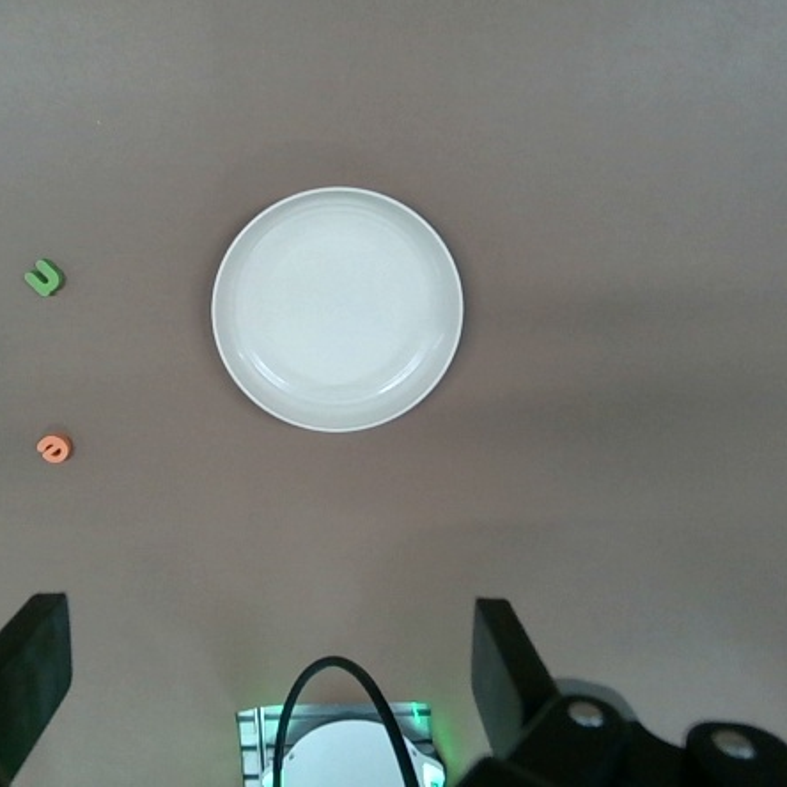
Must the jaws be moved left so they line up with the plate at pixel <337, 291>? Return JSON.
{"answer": false}
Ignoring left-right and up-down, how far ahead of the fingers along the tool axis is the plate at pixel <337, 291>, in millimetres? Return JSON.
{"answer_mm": 403}
